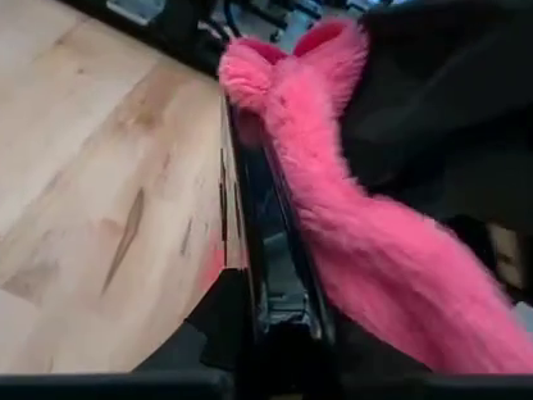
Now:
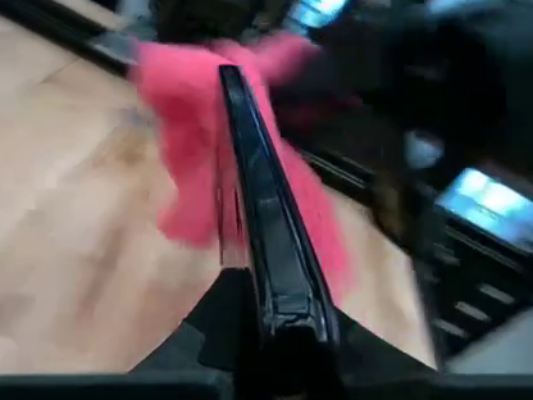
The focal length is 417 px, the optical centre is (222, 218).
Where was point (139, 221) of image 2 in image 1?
[160, 185]
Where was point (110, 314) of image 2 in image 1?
[137, 280]
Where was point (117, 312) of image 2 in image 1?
[143, 277]
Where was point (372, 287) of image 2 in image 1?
hidden
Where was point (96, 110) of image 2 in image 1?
[111, 72]
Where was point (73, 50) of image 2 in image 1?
[84, 10]
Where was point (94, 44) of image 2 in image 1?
[105, 2]
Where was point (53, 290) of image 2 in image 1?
[78, 256]
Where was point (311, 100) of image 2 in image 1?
moved
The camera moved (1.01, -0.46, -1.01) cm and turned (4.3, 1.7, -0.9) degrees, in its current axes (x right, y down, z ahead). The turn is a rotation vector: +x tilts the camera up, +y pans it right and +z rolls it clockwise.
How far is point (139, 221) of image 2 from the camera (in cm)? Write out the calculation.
Same point in image 1: (160, 185)
Lens distortion: small
Without the rotation = (160, 185) rotated by (-4.3, -1.7, 0.9) degrees = (148, 215)
Shift in x = 148 - 139 = 9 px, too small to triangulate
Depth by eye ~ 35.4 cm
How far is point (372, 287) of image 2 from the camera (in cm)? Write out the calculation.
Same point in image 1: hidden, so can't triangulate
Depth by eye ~ 42.9 cm
